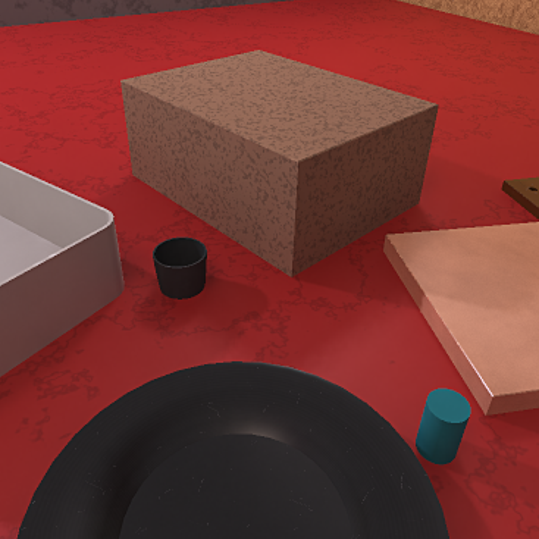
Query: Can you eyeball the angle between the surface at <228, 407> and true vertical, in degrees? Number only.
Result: 68
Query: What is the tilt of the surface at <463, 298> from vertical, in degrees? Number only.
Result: 90
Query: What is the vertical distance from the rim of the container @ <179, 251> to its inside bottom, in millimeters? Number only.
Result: 24
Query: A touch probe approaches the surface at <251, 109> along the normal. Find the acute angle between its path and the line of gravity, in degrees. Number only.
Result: 0
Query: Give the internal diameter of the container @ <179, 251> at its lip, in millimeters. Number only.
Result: 31
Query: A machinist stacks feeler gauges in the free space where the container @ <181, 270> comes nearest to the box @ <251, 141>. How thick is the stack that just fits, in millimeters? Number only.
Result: 41
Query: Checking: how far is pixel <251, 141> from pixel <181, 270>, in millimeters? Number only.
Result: 91
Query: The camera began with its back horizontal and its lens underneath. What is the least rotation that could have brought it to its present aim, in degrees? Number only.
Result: 53
